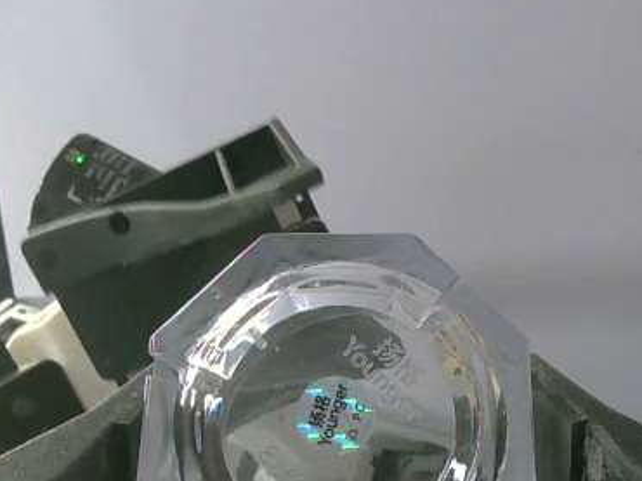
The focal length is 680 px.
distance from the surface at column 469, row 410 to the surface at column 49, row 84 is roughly 744 millimeters
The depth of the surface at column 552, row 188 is 626 millimeters.
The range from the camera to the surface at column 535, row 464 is 121 millimeters.
